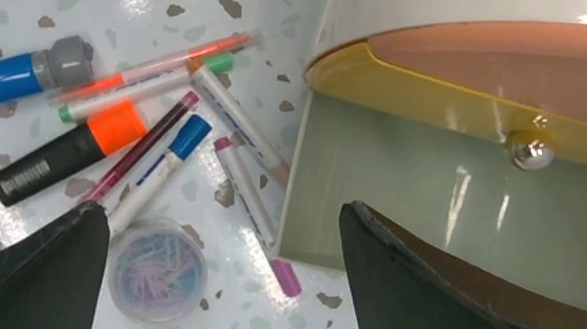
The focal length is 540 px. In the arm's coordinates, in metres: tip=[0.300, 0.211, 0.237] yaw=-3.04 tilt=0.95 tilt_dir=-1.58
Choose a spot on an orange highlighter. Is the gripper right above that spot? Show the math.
Orange highlighter: at (74, 150)
Spot straight below the gripper: (173, 190)
Offset right in the image ≈ -0.066 m
Offset up in the image ≈ 0.026 m
Image right, in the arm's axes = (cos(yaw), sin(yaw)) = (cos(-3.04), sin(-3.04)) = (-0.995, -0.101)
Image up, in the arm's axes = (-sin(yaw), cos(yaw)) = (0.101, -0.995)
Move = offset right · image right + offset up · image up = -0.066 · (-0.995, -0.101) + 0.026 · (0.101, -0.995) = (0.068, -0.019) m
Goal = tip + move = (0.300, 0.211) + (0.068, -0.019) = (0.368, 0.192) m
Distance to move = √(0.068² + (-0.019)²) = 0.071 m
Lined up (within 0.02 m)? 0.071 ≥ 0.02, so no
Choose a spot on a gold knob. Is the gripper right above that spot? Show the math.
Gold knob: at (526, 150)
Spot straight below the gripper: (173, 190)
Offset right in the image ≈ 0.165 m
Offset up in the image ≈ 0.023 m
Image right, in the arm's axes = (cos(yaw), sin(yaw)) = (cos(-3.04), sin(-3.04)) = (-0.995, -0.101)
Image up, in the arm's axes = (-sin(yaw), cos(yaw)) = (0.101, -0.995)
Move = offset right · image right + offset up · image up = 0.165 · (-0.995, -0.101) + 0.023 · (0.101, -0.995) = (-0.162, -0.040) m
Goal = tip + move = (0.300, 0.211) + (-0.162, -0.040) = (0.138, 0.171) m
Distance to move = √((-0.162)² + (-0.040)²) = 0.167 m
Lined up (within 0.02 m)? 0.167 ≥ 0.02, so no
